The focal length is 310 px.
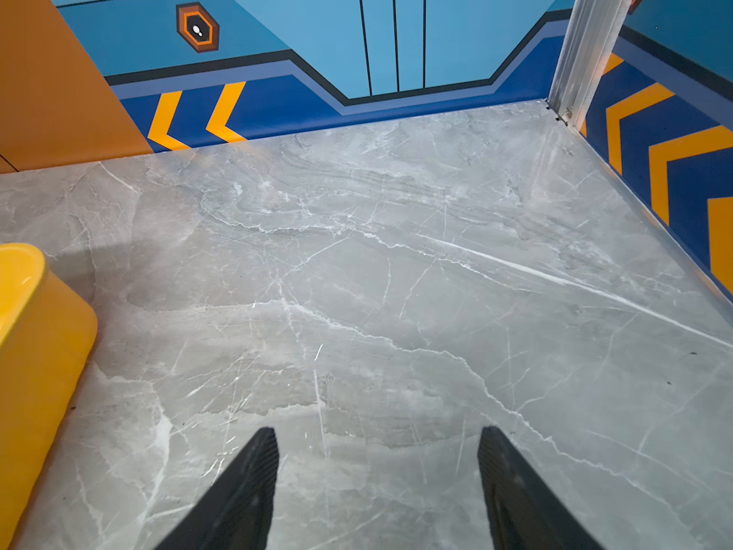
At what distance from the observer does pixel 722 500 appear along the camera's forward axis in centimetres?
14.3

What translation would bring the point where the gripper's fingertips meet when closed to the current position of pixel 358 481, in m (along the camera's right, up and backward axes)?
(-0.009, -0.058, -0.078)

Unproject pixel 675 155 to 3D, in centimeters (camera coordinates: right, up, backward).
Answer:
(29.9, 10.8, -27.7)

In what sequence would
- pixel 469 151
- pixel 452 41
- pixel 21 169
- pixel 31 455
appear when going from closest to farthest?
pixel 31 455 → pixel 469 151 → pixel 452 41 → pixel 21 169

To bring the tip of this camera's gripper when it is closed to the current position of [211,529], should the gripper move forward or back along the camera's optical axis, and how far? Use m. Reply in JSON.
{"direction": "back", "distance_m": 0.033}

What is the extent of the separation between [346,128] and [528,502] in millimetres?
405

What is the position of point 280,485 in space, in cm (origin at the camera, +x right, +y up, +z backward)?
(-4.7, -10.9, -17.8)

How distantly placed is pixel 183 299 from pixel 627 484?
0.319m

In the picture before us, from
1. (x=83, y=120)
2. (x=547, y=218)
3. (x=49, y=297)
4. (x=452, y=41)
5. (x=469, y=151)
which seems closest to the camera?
(x=49, y=297)

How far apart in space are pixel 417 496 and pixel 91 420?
21.5 centimetres

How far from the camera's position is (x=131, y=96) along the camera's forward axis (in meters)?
0.403

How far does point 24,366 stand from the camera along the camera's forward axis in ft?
0.635

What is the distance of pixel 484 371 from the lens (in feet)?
0.642

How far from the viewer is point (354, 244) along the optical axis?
0.277m

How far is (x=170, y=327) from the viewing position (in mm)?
253

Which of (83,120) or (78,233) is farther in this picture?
(83,120)

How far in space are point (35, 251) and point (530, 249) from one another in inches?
14.11

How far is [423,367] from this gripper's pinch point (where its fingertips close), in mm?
114

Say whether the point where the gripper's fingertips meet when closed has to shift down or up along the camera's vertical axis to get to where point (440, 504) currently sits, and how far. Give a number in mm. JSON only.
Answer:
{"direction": "down", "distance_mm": 64}

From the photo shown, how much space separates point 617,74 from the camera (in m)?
0.330

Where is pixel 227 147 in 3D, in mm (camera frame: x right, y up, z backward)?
(-178, 155, -410)

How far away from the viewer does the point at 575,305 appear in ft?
0.698

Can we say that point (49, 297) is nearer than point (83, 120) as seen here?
Yes

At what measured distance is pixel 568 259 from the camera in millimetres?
236

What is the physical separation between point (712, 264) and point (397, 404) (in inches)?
12.16

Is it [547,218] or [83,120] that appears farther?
[83,120]

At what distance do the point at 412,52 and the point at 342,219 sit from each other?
233mm
